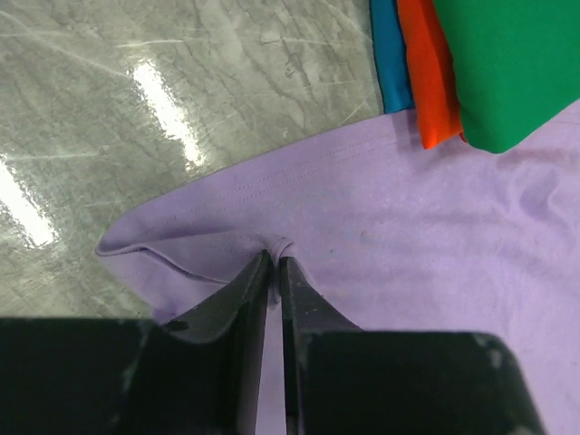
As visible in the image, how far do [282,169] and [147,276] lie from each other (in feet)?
0.304

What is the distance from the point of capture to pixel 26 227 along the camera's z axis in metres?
0.164

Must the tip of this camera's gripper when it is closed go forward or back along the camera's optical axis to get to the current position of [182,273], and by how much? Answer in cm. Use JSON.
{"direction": "forward", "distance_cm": 3.7}

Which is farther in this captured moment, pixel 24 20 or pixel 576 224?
pixel 576 224

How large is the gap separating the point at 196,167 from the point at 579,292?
1.134 feet

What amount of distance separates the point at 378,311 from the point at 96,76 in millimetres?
212

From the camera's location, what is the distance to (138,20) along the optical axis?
0.548 feet

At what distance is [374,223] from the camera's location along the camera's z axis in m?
0.226

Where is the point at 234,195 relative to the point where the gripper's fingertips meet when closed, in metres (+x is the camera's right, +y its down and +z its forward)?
(-0.024, -0.031, 0.045)

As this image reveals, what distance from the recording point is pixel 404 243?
0.237 meters

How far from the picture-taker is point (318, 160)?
20.9 cm

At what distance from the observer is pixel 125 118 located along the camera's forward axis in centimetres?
17.1

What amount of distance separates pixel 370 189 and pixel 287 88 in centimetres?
7.9

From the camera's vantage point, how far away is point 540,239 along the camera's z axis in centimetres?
28.1

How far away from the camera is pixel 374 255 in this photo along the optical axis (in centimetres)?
23.0

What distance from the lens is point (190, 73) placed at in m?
0.178

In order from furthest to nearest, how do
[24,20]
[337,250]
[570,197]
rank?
[570,197], [337,250], [24,20]

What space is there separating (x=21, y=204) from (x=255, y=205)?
0.111 m

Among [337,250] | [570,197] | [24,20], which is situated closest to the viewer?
[24,20]

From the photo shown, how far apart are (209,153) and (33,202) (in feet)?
0.280

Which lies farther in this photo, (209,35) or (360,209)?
(360,209)

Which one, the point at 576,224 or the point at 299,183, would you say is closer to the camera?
the point at 299,183

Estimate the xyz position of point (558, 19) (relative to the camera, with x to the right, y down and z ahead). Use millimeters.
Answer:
(121, -89, 157)

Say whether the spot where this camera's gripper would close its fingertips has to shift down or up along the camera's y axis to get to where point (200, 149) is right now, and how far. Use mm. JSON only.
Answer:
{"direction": "up", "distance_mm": 54}

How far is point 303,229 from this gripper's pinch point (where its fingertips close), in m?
0.064

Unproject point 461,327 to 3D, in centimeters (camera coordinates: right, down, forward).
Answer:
(13.3, 8.3, 27.1)

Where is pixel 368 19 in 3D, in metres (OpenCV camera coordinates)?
(0.047, -0.118, 0.206)
